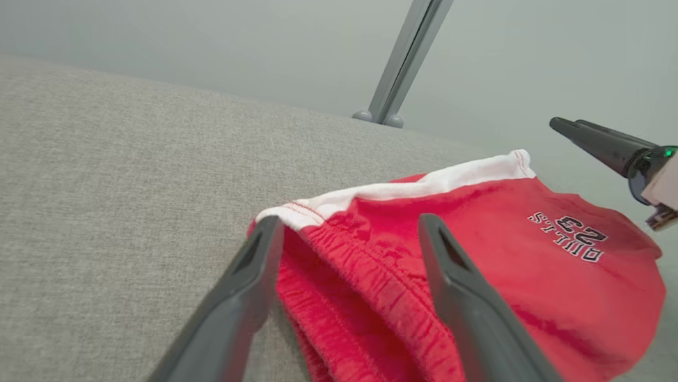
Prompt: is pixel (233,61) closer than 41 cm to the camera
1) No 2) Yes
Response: 1) No

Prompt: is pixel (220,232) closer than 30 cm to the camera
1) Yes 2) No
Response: 1) Yes

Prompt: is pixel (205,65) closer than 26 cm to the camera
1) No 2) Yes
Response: 1) No

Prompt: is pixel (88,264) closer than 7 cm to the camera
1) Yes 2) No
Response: 2) No

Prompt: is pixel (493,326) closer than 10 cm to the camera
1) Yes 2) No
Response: 1) Yes

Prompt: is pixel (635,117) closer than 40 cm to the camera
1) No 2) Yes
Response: 1) No

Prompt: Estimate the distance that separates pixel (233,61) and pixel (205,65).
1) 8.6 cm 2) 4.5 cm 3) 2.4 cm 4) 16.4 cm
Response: 2) 4.5 cm

